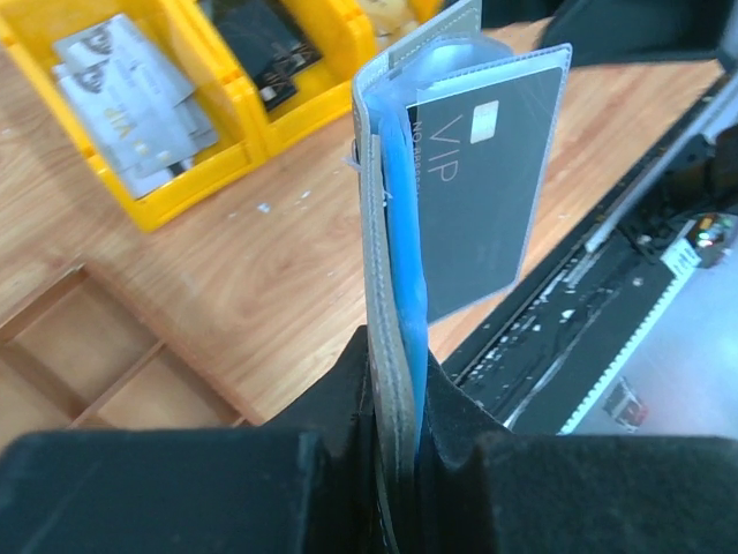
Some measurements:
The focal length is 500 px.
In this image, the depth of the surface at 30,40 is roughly 15in.
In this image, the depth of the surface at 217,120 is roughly 18in.
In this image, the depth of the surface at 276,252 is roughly 18in.
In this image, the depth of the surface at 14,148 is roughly 16in.
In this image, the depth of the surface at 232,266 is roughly 18in.
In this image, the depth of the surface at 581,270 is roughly 22in.
